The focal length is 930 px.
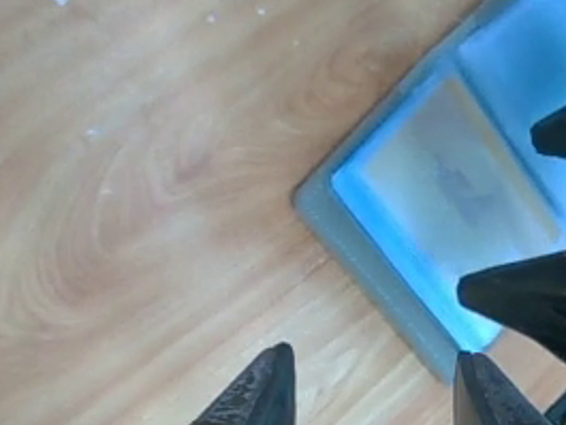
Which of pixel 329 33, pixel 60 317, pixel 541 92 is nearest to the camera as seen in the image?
pixel 60 317

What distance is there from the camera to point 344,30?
1.080 feet

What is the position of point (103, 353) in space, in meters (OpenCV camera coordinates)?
(-0.056, 0.045, 0.300)

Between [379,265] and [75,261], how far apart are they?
10.7cm

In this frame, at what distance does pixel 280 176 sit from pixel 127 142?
54mm

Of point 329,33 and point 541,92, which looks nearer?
point 329,33

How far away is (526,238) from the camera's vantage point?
1.176 feet

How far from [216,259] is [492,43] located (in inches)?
5.13

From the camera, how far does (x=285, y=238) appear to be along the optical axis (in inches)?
12.79

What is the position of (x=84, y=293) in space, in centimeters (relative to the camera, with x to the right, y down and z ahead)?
(-6.1, 2.6, 29.6)

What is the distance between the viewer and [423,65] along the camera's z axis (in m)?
0.34

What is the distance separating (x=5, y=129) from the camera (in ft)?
0.93

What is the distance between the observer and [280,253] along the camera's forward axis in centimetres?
32.4

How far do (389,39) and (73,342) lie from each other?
15.3cm

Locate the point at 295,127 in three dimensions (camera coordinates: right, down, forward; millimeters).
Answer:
(5, -29, 324)

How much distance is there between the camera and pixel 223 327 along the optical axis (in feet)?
1.04

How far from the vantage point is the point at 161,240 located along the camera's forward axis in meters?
0.30

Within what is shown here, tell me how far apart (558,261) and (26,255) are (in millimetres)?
160

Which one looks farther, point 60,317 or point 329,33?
point 329,33

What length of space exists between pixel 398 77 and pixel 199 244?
0.10 metres

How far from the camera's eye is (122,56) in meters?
0.30

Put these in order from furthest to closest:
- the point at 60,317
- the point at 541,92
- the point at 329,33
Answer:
1. the point at 541,92
2. the point at 329,33
3. the point at 60,317

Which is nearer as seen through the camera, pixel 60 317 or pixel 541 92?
pixel 60 317
